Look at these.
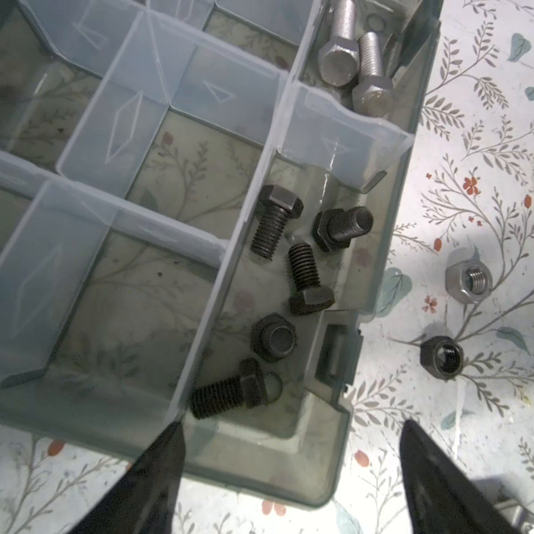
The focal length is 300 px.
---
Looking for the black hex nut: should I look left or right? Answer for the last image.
right
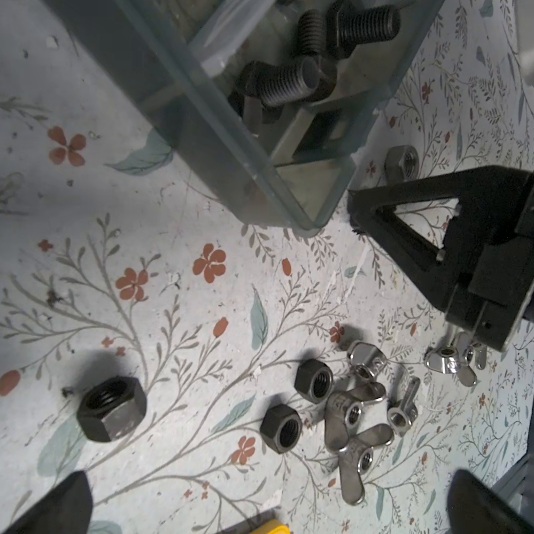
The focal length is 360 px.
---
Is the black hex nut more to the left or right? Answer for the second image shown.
left
